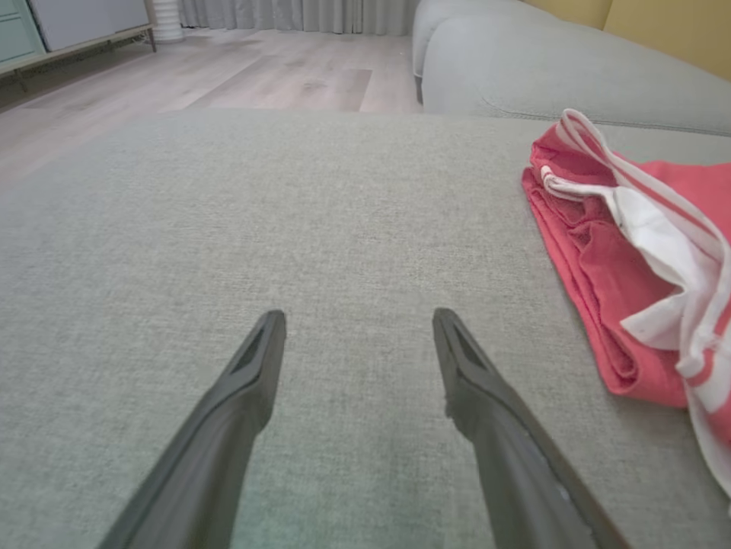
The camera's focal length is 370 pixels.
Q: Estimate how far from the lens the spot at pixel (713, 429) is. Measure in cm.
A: Looks like 11cm.
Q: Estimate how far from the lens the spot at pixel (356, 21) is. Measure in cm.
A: Looks like 313cm.
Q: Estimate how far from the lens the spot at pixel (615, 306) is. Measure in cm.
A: Looks like 15cm.
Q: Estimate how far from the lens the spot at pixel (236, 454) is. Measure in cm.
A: Looks like 7cm.
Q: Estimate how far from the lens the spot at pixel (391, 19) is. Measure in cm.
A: Looks like 310cm.
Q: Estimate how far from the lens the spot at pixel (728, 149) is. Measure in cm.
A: Looks like 32cm.
